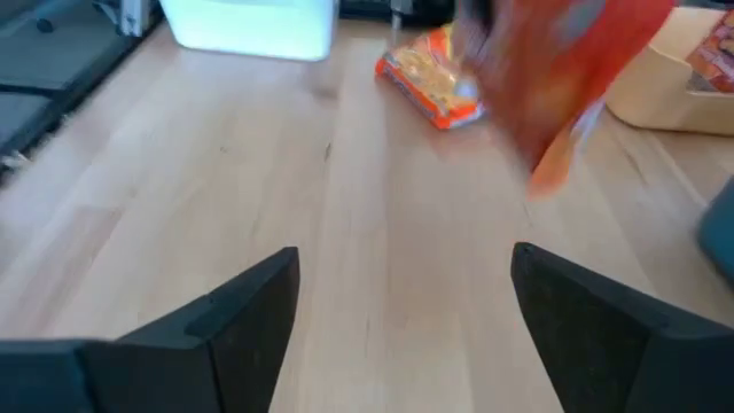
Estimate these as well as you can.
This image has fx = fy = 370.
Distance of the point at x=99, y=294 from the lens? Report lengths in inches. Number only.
8.6
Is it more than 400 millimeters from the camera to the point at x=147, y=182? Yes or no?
no
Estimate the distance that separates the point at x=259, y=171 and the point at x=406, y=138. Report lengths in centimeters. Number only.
13.4
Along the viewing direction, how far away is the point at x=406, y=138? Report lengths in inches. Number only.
13.4
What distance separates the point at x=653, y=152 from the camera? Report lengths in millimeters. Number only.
358
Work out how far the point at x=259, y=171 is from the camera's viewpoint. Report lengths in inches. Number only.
11.7
